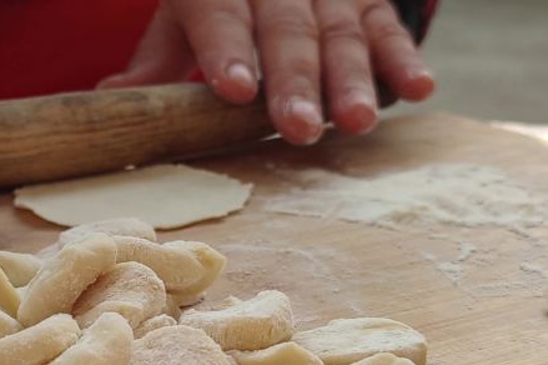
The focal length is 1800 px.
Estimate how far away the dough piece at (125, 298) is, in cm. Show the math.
Edge pixels: (74, 305), (167, 305)
Actual span ≈ 2.6 cm
Span in pixels = 167 − 74 = 93 px
Distance = focal length × actual span / span in pixels = 1800 × 2.6 / 93 = 50.3 cm
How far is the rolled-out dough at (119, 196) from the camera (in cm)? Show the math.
Edge pixels: (14, 196), (250, 196)
Actual span ≈ 8.2 cm
Span in pixels = 250 − 14 = 236 px
Distance = focal length × actual span / span in pixels = 1800 × 8.2 / 236 = 62.5 cm
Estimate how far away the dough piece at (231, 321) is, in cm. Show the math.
Edge pixels: (180, 324), (285, 294)
Actual span ≈ 3.0 cm
Span in pixels = √((285 − 180)² + (324 − 294)²) = 109 px
Distance = focal length × actual span / span in pixels = 1800 × 3.0 / 109 = 49.5 cm
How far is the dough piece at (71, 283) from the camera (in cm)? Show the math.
Edge pixels: (109, 236), (22, 326)
Actual span ≈ 3.4 cm
Span in pixels = √((109 − 22)² + (326 − 236)²) = 125 px
Distance = focal length × actual span / span in pixels = 1800 × 3.4 / 125 = 49.0 cm
